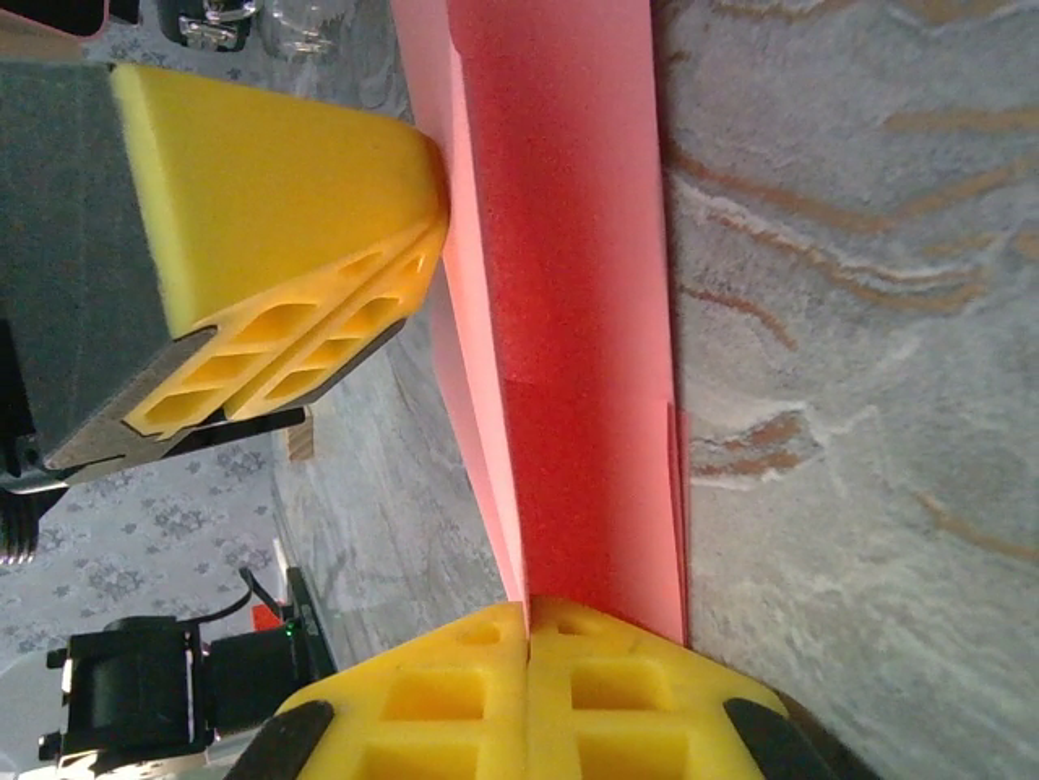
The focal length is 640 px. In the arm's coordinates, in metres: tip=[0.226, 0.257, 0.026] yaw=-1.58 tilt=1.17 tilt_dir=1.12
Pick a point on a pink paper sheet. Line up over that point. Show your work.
Pink paper sheet: at (536, 88)
Spot straight below the gripper: (604, 614)
Error right in the image ~ 0.001 m
Error up in the image ~ 0.079 m
Image right, in the arm's axes = (cos(yaw), sin(yaw)) = (cos(-1.58), sin(-1.58)) = (-0.009, -1.000)
Image up, in the arm's axes = (-sin(yaw), cos(yaw)) = (1.000, -0.009)
Move = error right * image right + error up * image up = 0.001 * (-0.009, -1.000) + 0.079 * (1.000, -0.009) = (0.079, -0.002) m
Target = tip + move = (0.226, 0.257) + (0.079, -0.002) = (0.305, 0.255) m
Distance to move = sqrt(0.079**2 + (-0.002)**2) = 0.079 m
Lined up to begin with (within 0.02 m)? 0.079 >= 0.02, so no
